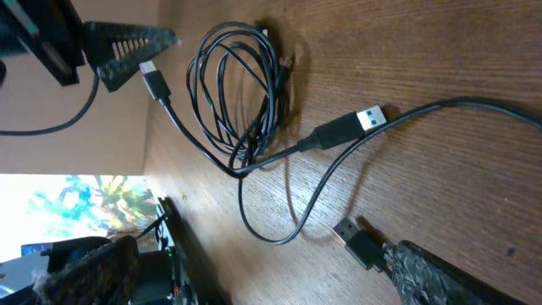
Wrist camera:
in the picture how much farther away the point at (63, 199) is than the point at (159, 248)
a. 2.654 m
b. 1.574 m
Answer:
b
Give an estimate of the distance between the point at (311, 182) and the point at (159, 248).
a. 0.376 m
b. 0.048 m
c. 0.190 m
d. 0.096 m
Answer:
a
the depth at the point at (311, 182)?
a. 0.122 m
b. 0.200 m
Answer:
b
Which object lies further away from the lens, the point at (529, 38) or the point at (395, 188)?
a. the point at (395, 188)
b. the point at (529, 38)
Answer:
a
